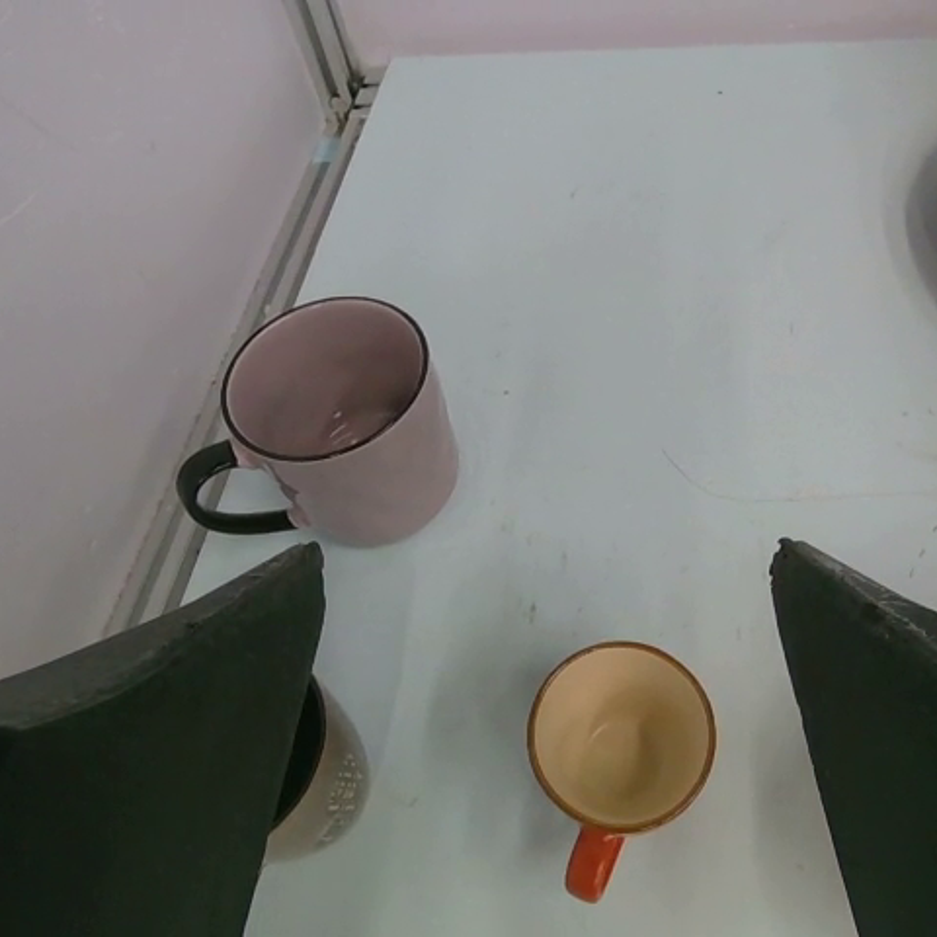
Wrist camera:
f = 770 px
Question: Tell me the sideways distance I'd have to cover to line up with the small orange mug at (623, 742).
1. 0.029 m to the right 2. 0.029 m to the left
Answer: 1. 0.029 m to the right

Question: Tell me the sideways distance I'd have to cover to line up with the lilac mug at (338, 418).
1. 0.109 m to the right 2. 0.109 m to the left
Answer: 2. 0.109 m to the left

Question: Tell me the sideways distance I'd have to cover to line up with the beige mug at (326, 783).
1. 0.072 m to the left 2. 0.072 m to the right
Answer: 1. 0.072 m to the left

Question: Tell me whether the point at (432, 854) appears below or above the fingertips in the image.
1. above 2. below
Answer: 2. below

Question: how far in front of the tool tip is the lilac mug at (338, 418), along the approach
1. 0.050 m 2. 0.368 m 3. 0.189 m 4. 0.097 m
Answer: 3. 0.189 m

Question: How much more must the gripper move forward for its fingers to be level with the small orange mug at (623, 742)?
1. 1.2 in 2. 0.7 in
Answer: 1. 1.2 in

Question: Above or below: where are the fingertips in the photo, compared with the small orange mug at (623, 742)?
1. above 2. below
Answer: 1. above

